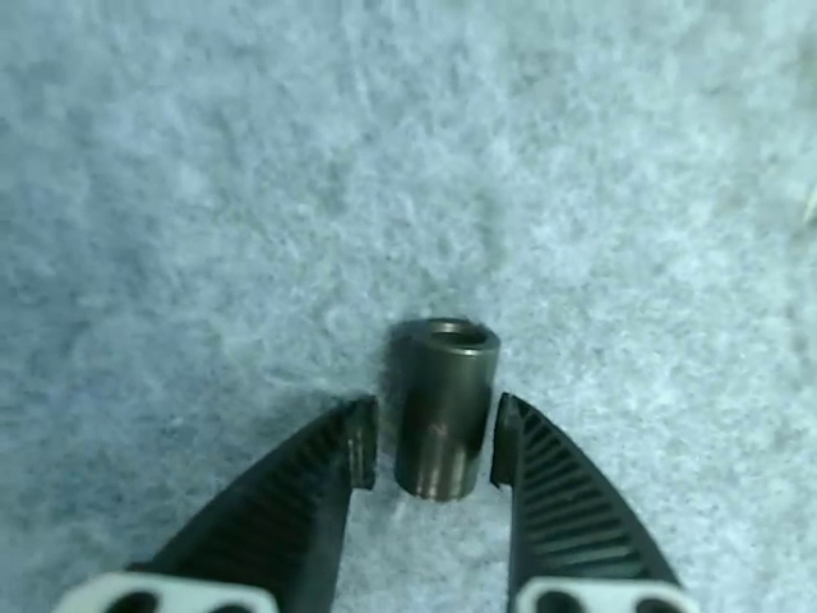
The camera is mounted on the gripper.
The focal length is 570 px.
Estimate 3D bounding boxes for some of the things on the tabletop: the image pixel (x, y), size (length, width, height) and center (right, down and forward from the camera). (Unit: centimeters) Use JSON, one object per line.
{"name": "dark metal cylinder", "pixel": [448, 381], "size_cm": [3.4, 1.7, 1.8], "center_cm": [0.7, 2.1, 12.0]}

